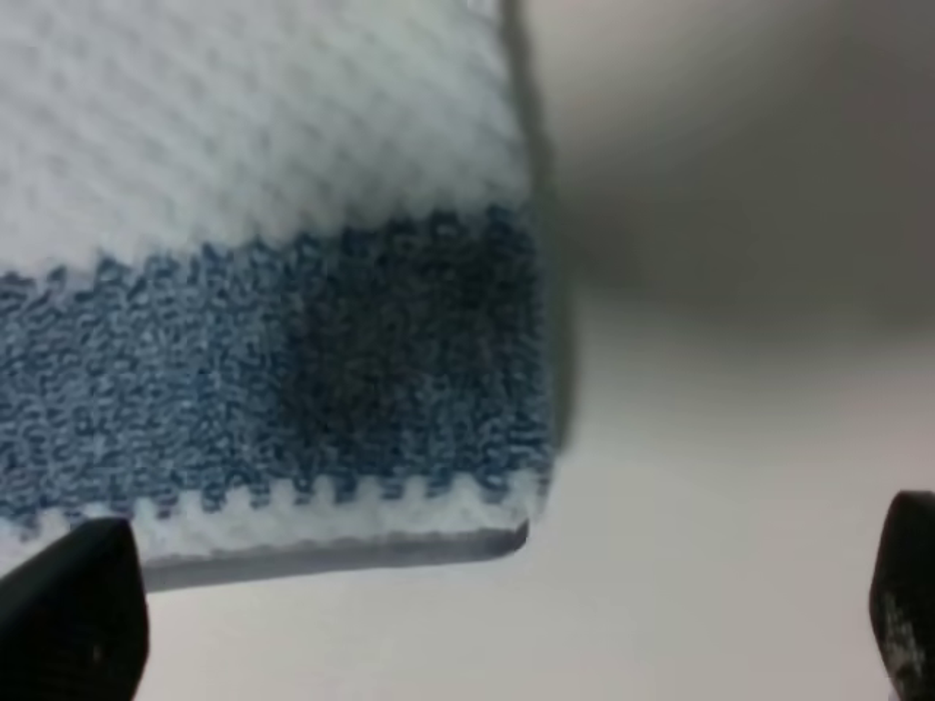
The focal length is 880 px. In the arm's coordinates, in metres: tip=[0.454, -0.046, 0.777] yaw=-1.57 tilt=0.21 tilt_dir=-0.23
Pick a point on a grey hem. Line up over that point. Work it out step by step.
Grey hem: at (336, 552)
Spot straight below the gripper: (485, 498)
Error right in the picture ~ -0.026 m
Error up in the picture ~ -0.010 m
Picture right, in the arm's axes = (cos(yaw), sin(yaw)) = (cos(-1.57), sin(-1.57)) = (0.001, -1.000)
Picture up, in the arm's axes = (-sin(yaw), cos(yaw)) = (1.000, 0.001)
Move = error right * picture right + error up * picture up = -0.026 * (0.001, -1.000) + (-0.010) * (1.000, 0.001) = (-0.010, 0.026) m
Goal = tip + move = (0.454, -0.046) + (-0.010, 0.026) = (0.444, -0.020) m
Length of the move = sqrt((-0.010)**2 + 0.026**2) = 0.028 m
Lined up before the move (within 0.02 m)? 0.028 >= 0.02, so no
